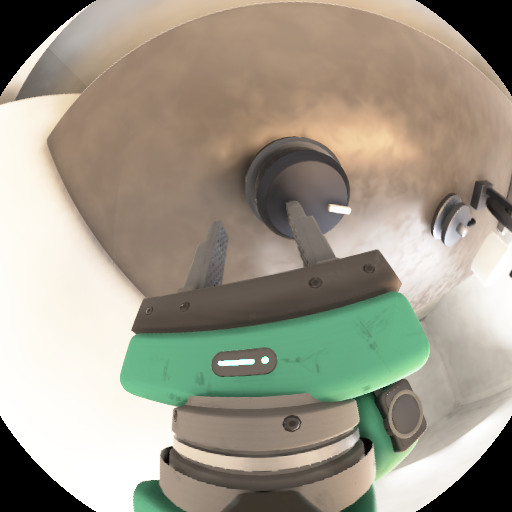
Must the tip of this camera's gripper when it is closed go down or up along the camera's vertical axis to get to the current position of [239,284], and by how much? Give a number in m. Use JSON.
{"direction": "down", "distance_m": 0.040}

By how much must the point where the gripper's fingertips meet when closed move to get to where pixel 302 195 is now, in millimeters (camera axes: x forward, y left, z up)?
(-14, -37, 19)

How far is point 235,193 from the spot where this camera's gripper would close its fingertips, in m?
0.06

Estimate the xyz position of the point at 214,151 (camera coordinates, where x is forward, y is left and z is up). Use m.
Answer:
(0.155, 0.041, 0.102)

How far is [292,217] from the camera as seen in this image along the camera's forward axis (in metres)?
0.12

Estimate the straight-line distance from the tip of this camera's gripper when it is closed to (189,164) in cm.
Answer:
9.4

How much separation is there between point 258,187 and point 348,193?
78 mm

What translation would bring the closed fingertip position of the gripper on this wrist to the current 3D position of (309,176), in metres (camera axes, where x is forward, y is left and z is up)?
(-0.024, -0.041, 0.031)

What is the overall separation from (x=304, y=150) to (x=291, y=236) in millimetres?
75

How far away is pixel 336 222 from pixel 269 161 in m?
0.08

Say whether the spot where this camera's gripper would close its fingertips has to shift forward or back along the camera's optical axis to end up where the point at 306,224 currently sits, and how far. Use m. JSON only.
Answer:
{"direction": "back", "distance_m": 0.042}

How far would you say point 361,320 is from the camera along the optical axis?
43 mm

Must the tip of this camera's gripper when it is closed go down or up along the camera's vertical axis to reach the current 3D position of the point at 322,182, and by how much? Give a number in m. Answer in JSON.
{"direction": "up", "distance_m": 0.029}

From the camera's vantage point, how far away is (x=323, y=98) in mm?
120

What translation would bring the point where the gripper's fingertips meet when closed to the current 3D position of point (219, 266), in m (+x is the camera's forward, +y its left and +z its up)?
(-0.030, 0.024, -0.036)

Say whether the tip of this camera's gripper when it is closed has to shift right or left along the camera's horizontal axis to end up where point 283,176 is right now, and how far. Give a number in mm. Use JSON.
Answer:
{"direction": "right", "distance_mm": 21}

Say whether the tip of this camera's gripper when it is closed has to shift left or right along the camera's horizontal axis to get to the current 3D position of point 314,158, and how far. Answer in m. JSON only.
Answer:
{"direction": "right", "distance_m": 0.044}

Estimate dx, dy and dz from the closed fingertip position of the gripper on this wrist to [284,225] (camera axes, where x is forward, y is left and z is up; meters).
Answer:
(0.003, -0.025, -0.003)

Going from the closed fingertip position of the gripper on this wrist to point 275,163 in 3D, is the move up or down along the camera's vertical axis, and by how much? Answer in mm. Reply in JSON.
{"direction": "up", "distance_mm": 41}

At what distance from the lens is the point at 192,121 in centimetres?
13.3
